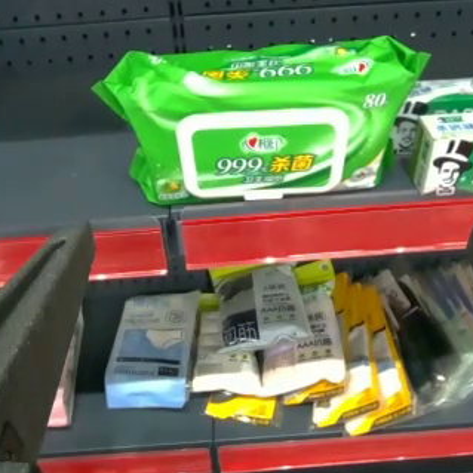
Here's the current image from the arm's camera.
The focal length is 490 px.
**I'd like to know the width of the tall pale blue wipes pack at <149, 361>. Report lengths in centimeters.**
About 11.8 centimeters

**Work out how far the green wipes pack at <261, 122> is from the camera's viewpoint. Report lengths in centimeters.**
About 32.3 centimeters

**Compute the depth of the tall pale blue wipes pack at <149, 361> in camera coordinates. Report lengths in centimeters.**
About 72.7 centimeters

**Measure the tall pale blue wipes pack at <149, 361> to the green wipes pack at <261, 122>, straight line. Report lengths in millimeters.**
About 493 millimeters

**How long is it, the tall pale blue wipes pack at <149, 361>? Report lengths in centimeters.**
About 17.6 centimeters

